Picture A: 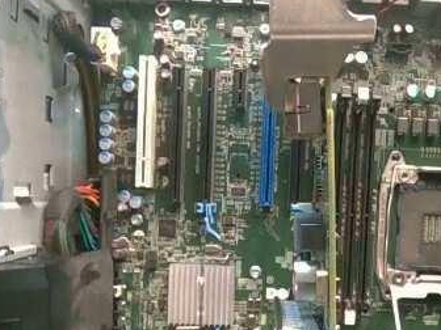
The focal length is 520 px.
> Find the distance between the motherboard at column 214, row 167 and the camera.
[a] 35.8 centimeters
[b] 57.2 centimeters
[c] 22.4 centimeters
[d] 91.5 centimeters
[a] 35.8 centimeters
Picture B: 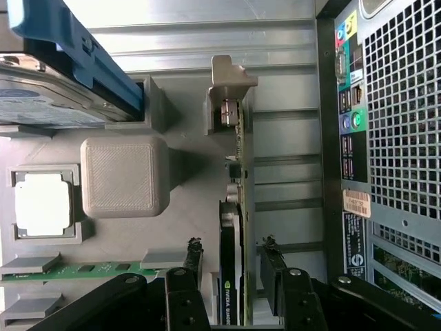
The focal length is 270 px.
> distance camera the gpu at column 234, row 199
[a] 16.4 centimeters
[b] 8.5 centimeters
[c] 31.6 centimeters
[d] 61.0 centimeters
[a] 16.4 centimeters
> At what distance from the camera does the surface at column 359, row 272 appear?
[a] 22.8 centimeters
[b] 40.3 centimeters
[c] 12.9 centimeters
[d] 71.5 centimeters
[a] 22.8 centimeters
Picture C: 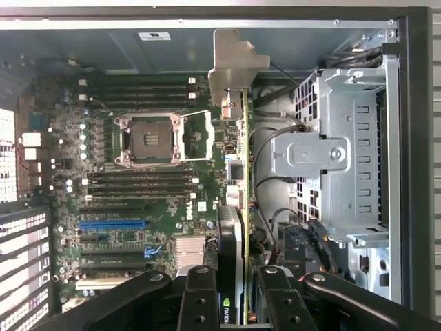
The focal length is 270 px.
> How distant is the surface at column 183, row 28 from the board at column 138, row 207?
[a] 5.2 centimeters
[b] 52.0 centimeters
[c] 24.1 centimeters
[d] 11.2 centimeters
[c] 24.1 centimeters
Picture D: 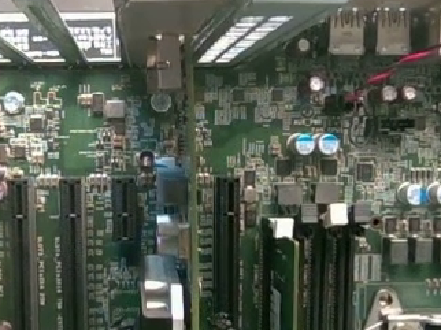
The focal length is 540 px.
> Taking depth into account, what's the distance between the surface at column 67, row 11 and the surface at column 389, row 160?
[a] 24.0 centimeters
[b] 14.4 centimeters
[b] 14.4 centimeters
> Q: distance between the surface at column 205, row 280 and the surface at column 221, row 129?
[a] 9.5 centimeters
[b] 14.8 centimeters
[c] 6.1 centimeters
[c] 6.1 centimeters
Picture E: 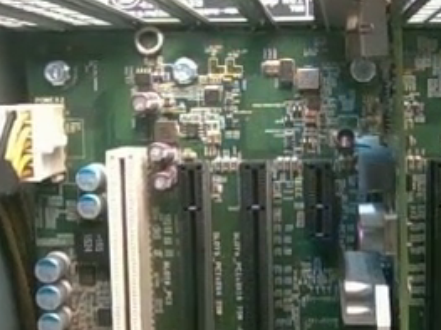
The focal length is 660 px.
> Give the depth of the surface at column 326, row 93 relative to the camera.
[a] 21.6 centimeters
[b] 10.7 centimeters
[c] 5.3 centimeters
[a] 21.6 centimeters
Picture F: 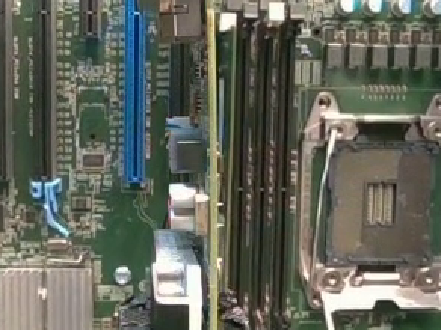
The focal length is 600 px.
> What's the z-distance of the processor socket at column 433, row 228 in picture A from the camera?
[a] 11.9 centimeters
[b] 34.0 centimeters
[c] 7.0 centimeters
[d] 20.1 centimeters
[b] 34.0 centimeters
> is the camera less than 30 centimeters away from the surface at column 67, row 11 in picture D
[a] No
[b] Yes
[b] Yes
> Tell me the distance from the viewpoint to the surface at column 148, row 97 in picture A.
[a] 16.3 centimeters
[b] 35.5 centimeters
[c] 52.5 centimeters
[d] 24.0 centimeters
[b] 35.5 centimeters
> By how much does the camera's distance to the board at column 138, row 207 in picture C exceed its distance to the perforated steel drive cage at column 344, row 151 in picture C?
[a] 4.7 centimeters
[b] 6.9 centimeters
[b] 6.9 centimeters
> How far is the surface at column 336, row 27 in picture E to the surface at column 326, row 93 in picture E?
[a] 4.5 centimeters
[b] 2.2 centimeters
[b] 2.2 centimeters
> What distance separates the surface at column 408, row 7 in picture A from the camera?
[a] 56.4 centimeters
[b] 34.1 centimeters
[b] 34.1 centimeters
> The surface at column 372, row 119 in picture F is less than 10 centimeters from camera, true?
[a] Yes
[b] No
[b] No
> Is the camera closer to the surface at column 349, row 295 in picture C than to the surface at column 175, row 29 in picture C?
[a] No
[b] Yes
[b] Yes
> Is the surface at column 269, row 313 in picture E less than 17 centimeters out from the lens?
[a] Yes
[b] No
[b] No
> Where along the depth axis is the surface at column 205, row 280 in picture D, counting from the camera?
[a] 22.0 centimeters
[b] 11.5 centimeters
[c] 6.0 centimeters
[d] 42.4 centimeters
[a] 22.0 centimeters
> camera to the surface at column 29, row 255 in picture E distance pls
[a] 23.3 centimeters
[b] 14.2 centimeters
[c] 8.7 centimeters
[a] 23.3 centimeters
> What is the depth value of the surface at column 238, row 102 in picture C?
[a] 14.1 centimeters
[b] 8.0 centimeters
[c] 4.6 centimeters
[a] 14.1 centimeters
